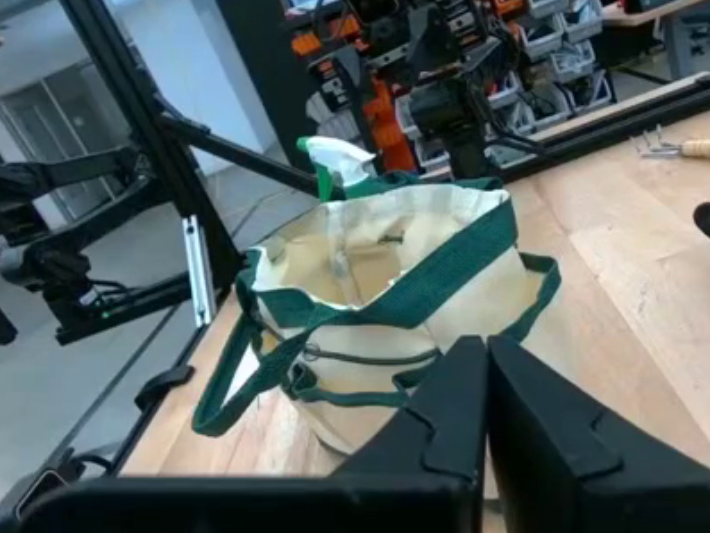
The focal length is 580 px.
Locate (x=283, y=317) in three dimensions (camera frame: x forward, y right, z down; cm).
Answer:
(28.3, -3.3, 2.4)

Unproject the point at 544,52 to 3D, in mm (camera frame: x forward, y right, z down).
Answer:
(2142, 735, -829)

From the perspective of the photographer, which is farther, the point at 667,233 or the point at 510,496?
the point at 667,233

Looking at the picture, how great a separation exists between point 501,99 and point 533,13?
338 mm

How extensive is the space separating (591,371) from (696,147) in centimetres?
34.3

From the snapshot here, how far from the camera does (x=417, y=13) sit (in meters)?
0.56

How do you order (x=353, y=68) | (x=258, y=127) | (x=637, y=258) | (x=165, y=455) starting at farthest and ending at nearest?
1. (x=258, y=127)
2. (x=353, y=68)
3. (x=165, y=455)
4. (x=637, y=258)

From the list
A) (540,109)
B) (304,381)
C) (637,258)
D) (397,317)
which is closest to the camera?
(397,317)

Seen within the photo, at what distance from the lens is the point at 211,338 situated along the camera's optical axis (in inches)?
26.82

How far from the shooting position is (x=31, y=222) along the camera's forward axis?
862mm

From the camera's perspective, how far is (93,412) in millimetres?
2872

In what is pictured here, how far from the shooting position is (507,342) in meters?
0.10

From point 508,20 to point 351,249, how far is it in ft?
6.84

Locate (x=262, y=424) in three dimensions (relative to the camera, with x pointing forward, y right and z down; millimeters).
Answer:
(473, -72, 126)

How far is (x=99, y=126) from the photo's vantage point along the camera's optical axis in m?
5.24

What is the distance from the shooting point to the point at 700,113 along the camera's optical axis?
2.183ft

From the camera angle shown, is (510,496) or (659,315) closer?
(510,496)

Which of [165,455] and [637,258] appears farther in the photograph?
[165,455]

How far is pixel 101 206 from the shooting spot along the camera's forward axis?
88.4 centimetres

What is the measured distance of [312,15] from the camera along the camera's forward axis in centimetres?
256.1

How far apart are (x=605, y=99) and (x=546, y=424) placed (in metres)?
2.48

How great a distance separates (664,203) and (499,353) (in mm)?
499

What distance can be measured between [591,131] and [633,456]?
0.77 metres
